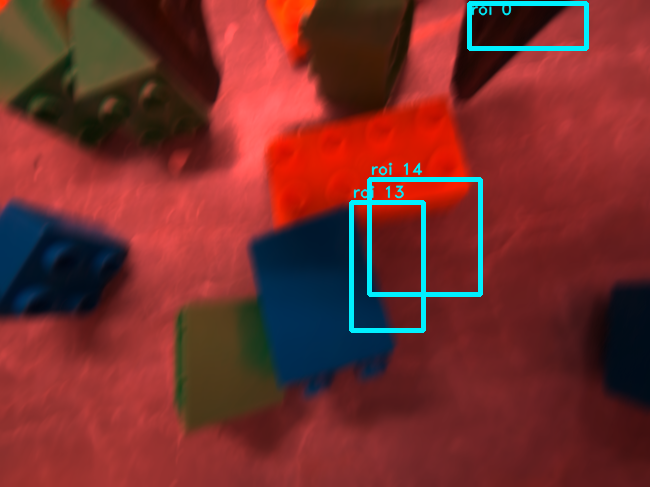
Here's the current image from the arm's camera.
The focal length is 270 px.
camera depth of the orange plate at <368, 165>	8.9 centimetres
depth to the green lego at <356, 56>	9.1 centimetres
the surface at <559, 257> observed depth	9.3 centimetres
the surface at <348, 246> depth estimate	7.5 centimetres
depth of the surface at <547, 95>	10.3 centimetres
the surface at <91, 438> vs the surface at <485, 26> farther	the surface at <91, 438>
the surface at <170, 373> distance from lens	11.0 centimetres
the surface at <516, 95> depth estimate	10.5 centimetres
